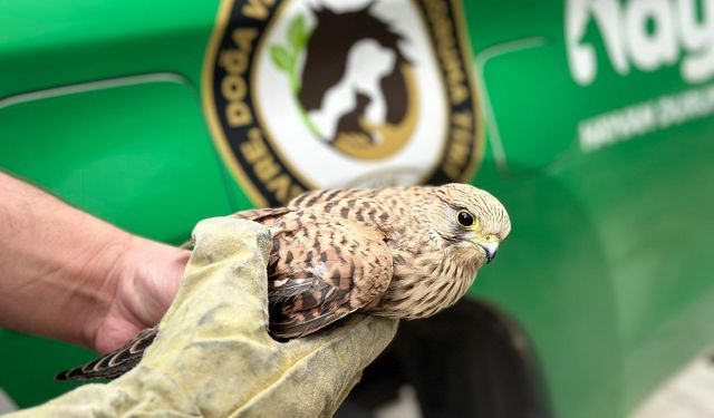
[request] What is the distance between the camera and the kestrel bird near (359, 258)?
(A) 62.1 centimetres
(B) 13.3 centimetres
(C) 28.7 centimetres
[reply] A
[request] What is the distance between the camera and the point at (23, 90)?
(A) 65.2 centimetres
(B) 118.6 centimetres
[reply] A
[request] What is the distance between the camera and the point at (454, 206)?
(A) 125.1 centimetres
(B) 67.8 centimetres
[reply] B
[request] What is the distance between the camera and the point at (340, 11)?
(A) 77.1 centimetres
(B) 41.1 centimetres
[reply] A
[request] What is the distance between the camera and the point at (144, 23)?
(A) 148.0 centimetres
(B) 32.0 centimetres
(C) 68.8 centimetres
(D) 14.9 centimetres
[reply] C
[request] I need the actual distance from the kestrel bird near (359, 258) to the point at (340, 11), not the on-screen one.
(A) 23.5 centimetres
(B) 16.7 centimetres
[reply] A
